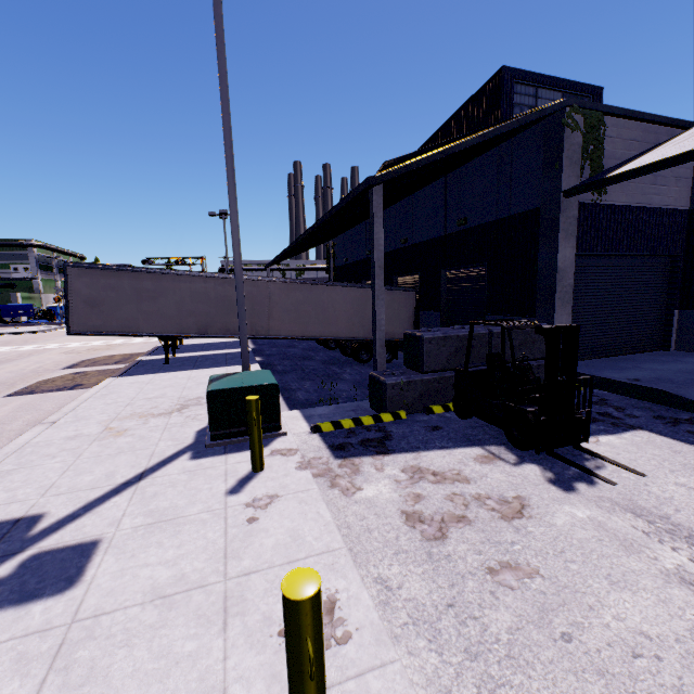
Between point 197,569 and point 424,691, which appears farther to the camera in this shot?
point 197,569

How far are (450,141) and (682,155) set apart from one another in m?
9.18

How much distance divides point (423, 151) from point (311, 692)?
62.7 ft

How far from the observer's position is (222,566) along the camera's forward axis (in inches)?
140

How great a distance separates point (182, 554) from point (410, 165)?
347 inches

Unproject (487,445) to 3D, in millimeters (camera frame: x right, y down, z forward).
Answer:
(2610, 1824, 6449)

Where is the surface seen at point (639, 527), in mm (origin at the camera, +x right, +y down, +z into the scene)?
(3471, 2144, 4121)

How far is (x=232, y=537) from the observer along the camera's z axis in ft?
13.1

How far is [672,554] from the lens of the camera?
3.69m

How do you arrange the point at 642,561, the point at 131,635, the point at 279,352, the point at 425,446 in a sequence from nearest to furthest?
the point at 131,635 < the point at 642,561 < the point at 425,446 < the point at 279,352

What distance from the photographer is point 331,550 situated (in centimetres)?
373

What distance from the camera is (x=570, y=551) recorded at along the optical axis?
12.4 ft

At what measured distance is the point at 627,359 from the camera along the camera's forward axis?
11633 mm

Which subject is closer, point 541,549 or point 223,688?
point 223,688

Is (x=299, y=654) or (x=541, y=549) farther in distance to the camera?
(x=541, y=549)

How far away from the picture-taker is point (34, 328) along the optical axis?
42.6 m

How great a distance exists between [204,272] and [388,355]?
9.74 meters

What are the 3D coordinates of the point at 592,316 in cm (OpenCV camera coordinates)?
(820, -103, 1158)

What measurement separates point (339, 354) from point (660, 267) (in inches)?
589

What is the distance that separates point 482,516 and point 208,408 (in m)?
4.80

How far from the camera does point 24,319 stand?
59562 mm

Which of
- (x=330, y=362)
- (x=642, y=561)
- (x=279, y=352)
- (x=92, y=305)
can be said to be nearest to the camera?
(x=642, y=561)

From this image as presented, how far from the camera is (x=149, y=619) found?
2.99 metres
